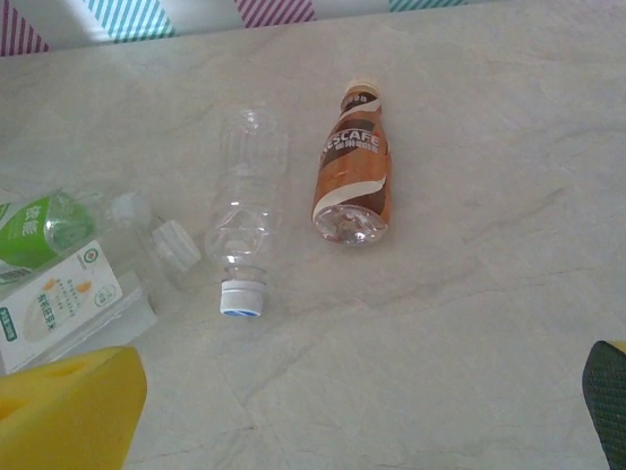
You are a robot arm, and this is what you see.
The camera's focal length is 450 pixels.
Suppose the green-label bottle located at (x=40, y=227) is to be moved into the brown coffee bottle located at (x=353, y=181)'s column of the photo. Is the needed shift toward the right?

Yes

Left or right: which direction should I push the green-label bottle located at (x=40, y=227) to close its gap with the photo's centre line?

Right

